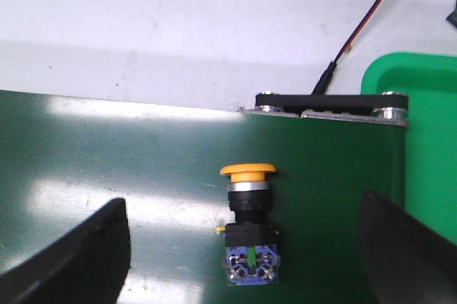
Query: How far is it, along the gripper's heading, from the fingertips to the green tray seen at (445, 87)?
Result: 23.3cm.
Query: Exercise: find the lateral displacement from the fingertips to the green tray seen at (445, 87).
Result: Right 18.0cm.
